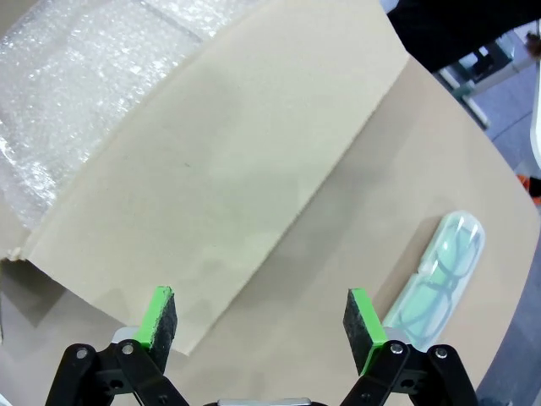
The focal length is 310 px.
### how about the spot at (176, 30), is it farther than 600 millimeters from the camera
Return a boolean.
false

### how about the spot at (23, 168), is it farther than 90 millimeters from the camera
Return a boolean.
true

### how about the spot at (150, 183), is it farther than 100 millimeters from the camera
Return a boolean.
true

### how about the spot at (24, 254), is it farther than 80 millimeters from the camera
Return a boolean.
true

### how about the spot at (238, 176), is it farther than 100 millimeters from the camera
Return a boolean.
true

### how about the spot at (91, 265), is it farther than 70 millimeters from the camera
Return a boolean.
true

